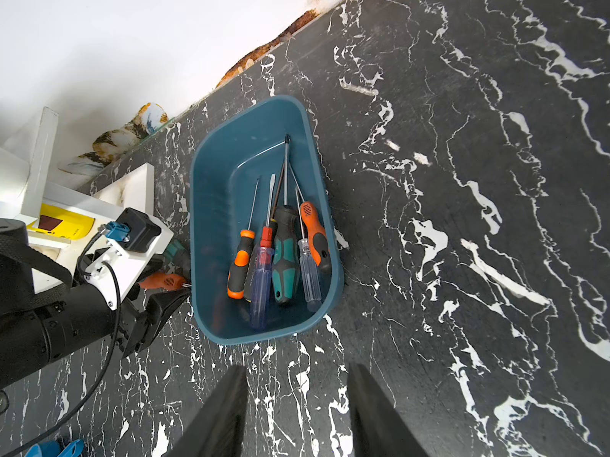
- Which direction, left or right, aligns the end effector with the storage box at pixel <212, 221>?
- Left
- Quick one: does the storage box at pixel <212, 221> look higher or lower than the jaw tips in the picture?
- Higher
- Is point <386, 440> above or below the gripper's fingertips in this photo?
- Below
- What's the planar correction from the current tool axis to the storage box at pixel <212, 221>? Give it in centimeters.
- Left 11.6 centimeters, down 5.3 centimeters
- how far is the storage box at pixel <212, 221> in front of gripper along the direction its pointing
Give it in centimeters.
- 24.6 centimeters
